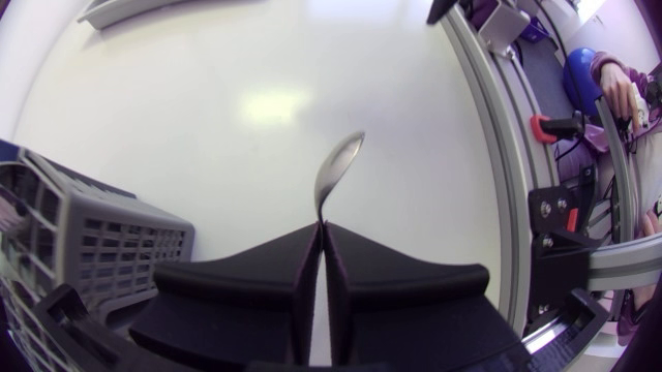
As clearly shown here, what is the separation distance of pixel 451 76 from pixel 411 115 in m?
0.08

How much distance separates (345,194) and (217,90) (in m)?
0.14

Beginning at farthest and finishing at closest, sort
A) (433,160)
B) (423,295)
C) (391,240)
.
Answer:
(433,160)
(391,240)
(423,295)

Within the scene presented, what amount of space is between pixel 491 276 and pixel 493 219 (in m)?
0.05

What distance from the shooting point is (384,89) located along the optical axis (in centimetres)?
20.0

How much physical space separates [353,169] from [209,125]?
12.3cm

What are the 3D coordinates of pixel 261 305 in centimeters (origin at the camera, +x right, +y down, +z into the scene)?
(-1.1, 2.5, 3.7)

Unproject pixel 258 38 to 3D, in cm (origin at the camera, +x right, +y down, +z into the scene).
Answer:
(-6.5, -13.3, 20.8)

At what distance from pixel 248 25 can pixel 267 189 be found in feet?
0.60

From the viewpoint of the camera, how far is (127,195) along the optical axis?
0.446 ft

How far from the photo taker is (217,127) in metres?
0.18

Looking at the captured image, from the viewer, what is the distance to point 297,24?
0.22 m

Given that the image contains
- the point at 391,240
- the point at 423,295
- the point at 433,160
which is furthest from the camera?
the point at 433,160

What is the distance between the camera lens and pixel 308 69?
0.655 ft

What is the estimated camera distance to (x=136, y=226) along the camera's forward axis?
8.5 cm

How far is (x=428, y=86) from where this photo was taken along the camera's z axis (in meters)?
0.21

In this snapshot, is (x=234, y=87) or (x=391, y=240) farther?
(x=234, y=87)

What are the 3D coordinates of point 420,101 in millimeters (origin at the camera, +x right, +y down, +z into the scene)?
(93, -63, 200)

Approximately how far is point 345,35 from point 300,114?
0.11 metres

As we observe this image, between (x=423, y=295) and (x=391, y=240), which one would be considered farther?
(x=391, y=240)

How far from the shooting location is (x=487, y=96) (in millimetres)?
190

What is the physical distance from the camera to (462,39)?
0.21m
